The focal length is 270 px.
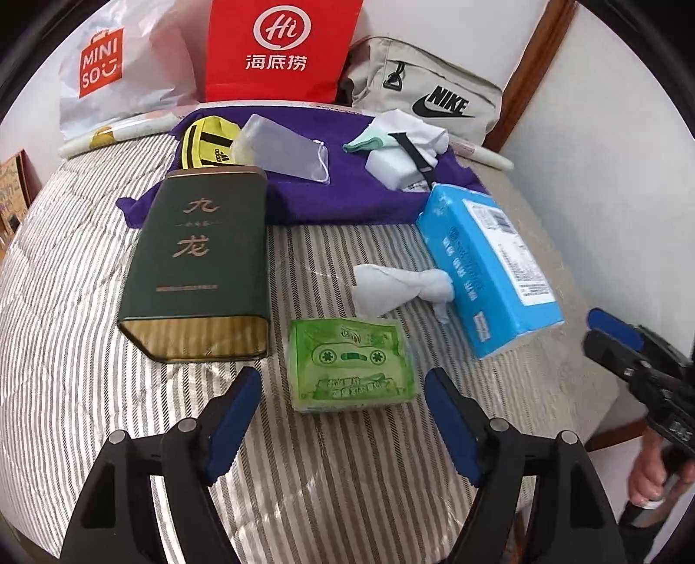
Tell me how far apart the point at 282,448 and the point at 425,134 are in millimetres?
356

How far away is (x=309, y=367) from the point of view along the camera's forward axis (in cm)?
14.3

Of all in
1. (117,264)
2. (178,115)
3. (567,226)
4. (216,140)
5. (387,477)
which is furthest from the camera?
(567,226)

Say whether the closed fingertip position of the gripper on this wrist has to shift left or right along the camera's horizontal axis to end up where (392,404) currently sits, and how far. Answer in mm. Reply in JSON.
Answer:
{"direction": "right", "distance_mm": 33}

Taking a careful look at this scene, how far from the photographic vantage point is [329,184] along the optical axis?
0.258 meters

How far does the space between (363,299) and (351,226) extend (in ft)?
0.272

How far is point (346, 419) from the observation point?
0.513ft

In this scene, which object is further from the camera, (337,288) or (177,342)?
(337,288)

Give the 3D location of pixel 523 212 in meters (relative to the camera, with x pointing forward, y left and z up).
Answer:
(0.409, -0.348, 0.172)

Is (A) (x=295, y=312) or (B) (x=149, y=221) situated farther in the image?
(A) (x=295, y=312)

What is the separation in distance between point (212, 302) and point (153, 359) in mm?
76

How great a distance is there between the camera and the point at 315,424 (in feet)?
0.493

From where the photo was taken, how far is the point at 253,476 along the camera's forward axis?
12.4cm

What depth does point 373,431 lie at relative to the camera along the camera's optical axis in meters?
0.156

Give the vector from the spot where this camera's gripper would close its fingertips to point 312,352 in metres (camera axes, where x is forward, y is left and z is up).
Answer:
(0.017, 0.017, 0.006)

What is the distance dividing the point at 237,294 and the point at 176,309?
0.097 ft

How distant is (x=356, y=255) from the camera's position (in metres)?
0.228

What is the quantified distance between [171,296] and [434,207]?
22.4 cm

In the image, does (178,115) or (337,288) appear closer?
(337,288)

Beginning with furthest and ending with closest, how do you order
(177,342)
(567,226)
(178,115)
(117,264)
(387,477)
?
(567,226) → (178,115) → (117,264) → (387,477) → (177,342)

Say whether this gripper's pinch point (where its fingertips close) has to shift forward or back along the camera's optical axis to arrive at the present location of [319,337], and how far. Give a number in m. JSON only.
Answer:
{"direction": "forward", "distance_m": 0.022}

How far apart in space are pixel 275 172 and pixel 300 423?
0.716 ft

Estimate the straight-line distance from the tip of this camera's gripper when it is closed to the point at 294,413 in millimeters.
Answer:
49

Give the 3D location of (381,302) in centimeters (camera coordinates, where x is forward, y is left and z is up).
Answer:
(20.1, -2.9, -0.1)

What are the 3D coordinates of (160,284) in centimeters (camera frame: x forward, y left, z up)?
(10.3, 8.5, 0.8)

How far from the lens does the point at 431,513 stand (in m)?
0.132

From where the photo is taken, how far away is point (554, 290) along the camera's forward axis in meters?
0.305
